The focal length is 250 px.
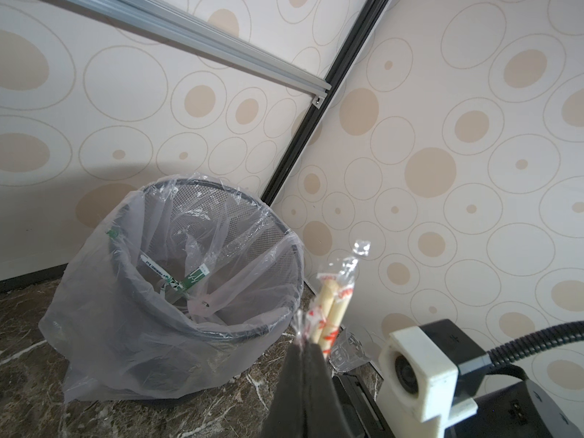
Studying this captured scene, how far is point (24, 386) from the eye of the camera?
1.124ft

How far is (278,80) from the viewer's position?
0.526 m

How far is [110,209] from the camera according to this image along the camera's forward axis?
481 millimetres

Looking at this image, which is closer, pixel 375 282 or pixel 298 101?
pixel 298 101

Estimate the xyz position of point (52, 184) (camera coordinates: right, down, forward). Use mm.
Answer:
(-357, -49, 384)

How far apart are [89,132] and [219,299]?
29.9 cm

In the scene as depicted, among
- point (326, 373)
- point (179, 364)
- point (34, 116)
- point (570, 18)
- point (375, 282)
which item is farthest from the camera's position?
point (375, 282)

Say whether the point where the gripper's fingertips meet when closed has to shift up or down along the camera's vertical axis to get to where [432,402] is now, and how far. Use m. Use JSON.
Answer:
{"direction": "down", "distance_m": 0.034}

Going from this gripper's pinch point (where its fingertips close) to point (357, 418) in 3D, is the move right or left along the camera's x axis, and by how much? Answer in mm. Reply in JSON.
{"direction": "right", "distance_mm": 39}

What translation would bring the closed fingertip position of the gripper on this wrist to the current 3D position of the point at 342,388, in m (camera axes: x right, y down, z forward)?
(0.033, 0.066, 0.084)

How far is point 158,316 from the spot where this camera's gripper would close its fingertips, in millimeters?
176

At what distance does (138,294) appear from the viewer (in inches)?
8.73

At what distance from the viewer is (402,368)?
0.133 metres

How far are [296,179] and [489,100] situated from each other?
19.35 inches

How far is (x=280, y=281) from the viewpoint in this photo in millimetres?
367

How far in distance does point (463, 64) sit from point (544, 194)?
28.2cm

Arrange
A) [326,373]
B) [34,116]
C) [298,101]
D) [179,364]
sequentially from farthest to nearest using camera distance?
[298,101], [34,116], [179,364], [326,373]

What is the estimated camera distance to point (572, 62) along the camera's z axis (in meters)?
0.386

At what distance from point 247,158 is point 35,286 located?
17.79 inches

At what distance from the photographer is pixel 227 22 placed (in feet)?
1.235

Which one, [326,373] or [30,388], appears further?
[30,388]

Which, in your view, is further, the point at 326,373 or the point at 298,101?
the point at 298,101

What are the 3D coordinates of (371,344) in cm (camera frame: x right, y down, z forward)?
(23.6, 34.8, 71.6)

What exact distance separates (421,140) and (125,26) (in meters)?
0.550

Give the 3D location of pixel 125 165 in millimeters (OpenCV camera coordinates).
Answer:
(-288, -88, 439)

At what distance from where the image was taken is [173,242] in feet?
1.348

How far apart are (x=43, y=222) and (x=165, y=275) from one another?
27.3cm
